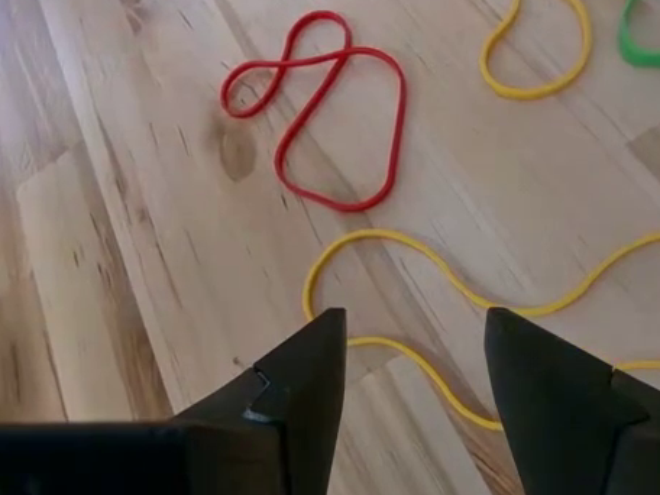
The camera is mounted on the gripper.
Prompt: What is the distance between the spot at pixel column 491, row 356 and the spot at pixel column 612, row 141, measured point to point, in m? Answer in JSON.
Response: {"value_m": 0.089}

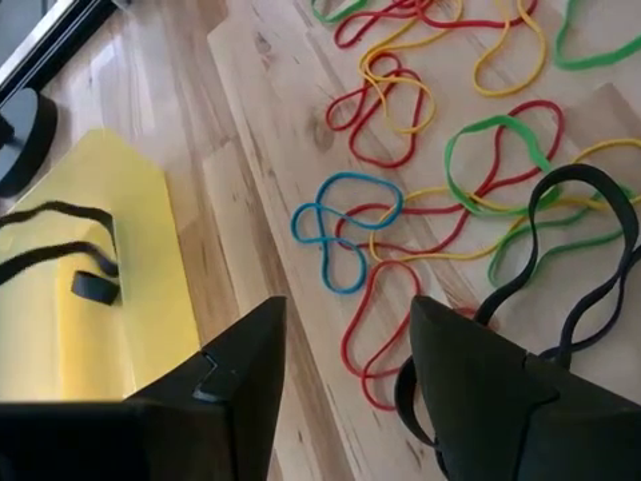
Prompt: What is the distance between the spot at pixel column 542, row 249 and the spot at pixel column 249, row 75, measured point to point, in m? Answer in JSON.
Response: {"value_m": 0.275}

